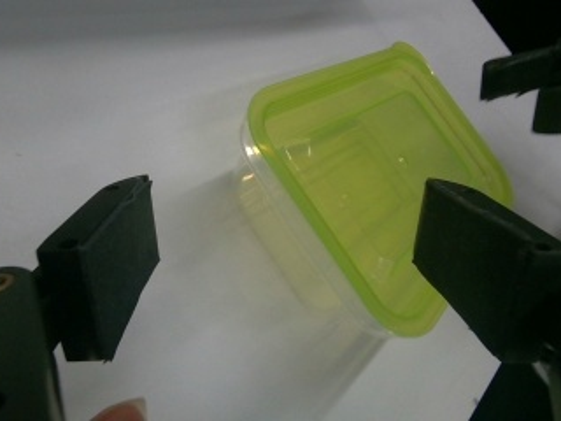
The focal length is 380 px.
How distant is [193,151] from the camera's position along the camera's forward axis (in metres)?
0.180

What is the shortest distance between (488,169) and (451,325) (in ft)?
0.304

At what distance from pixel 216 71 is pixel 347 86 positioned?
0.240 feet

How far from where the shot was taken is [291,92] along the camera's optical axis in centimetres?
15.9

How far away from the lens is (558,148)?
1.430 ft

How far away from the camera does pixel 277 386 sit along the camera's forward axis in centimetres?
15.5

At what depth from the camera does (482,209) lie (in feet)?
0.284

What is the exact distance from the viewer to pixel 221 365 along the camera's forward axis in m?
0.146

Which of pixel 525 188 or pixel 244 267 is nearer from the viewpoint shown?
pixel 244 267

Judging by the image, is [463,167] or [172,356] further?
[463,167]

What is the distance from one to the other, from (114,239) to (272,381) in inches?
4.06

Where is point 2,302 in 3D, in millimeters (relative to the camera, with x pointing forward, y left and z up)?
(62, 47, -16)

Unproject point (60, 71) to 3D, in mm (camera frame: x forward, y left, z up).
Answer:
(159, 95, 60)

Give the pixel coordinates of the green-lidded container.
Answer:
(370, 188)

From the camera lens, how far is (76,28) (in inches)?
6.76

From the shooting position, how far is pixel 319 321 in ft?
0.586

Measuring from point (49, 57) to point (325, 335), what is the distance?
0.572 feet

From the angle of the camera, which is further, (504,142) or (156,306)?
(504,142)
